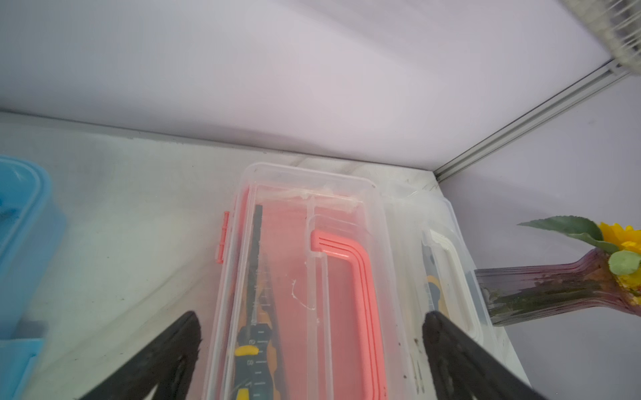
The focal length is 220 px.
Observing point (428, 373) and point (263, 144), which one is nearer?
point (428, 373)

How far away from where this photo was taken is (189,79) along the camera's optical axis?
0.854ft

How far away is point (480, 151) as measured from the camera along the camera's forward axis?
0.589 m

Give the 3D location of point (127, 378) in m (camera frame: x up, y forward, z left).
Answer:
(-0.047, 0.062, 0.053)

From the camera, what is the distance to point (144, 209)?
0.255m

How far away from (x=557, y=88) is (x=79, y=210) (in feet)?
2.567

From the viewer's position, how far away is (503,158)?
22.10 inches

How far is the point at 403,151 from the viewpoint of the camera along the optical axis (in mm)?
524

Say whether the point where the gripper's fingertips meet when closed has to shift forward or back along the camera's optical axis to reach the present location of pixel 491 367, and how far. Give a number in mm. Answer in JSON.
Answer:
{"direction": "back", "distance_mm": 31}

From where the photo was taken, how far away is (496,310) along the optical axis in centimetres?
44.9

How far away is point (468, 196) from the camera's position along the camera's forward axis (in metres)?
0.624

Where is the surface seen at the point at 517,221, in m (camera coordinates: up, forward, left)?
(-0.055, 0.537, -0.483)

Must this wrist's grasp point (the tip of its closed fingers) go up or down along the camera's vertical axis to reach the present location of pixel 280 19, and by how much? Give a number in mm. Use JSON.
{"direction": "up", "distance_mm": 218}

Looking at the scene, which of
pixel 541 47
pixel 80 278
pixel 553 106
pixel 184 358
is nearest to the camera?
pixel 184 358

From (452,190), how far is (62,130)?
0.797 metres

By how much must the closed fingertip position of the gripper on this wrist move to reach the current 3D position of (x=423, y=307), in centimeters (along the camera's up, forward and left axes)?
(-7.9, 18.5, -13.4)

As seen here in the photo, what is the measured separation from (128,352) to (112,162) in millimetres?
190

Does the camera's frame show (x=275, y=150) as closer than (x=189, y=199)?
No

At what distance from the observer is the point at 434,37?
0.918ft

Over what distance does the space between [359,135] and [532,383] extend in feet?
2.097

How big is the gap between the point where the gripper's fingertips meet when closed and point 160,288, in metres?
0.215

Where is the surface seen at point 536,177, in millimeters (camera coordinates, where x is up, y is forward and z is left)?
(41, 512, -502)

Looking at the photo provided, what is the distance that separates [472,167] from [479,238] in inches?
7.07

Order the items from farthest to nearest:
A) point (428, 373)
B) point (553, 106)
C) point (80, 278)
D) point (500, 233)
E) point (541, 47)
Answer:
1. point (500, 233)
2. point (553, 106)
3. point (541, 47)
4. point (428, 373)
5. point (80, 278)

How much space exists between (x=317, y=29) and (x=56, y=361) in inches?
14.38

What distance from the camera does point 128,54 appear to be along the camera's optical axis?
227 mm
